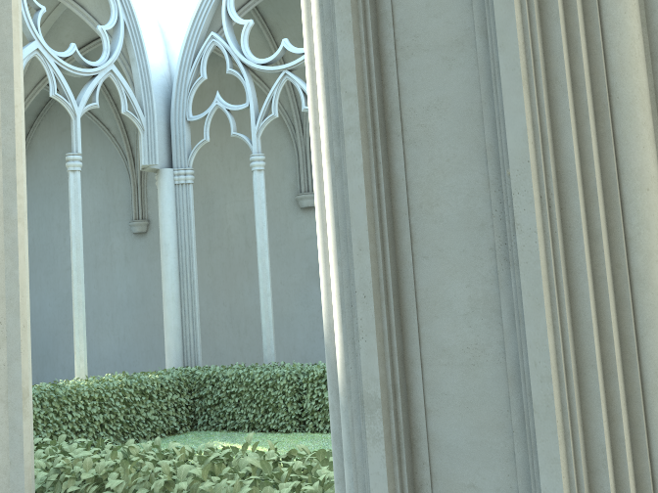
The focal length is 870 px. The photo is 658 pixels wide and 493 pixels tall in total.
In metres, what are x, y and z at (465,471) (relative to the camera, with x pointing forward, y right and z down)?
(2.08, 0.32, 0.53)

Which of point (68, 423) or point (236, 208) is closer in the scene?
point (68, 423)

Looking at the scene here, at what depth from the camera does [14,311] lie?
3.27 m

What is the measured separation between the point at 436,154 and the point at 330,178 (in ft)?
1.24

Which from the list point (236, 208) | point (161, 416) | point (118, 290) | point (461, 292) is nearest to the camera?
point (461, 292)

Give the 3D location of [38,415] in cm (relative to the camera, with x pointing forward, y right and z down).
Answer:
(980, -333, 194)

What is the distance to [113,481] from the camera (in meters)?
3.39

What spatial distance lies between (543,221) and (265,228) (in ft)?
36.6

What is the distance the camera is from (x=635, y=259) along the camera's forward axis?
2005mm

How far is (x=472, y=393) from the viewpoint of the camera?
2073 mm

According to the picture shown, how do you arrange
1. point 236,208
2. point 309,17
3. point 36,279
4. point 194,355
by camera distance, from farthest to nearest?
point 36,279 > point 236,208 > point 194,355 > point 309,17

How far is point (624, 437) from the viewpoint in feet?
6.35

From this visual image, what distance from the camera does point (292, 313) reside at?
17635mm

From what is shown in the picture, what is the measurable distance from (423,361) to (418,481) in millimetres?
288

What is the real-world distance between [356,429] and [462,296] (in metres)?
0.44

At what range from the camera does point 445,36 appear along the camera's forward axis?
214 cm

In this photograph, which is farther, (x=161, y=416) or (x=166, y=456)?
(x=161, y=416)

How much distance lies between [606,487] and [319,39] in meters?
1.37

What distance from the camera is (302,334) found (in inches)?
689

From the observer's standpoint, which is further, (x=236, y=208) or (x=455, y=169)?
(x=236, y=208)

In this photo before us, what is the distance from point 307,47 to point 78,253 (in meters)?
9.95

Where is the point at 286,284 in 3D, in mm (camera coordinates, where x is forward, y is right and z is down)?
(17728, -874, 766)

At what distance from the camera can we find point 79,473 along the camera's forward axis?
12.8 ft
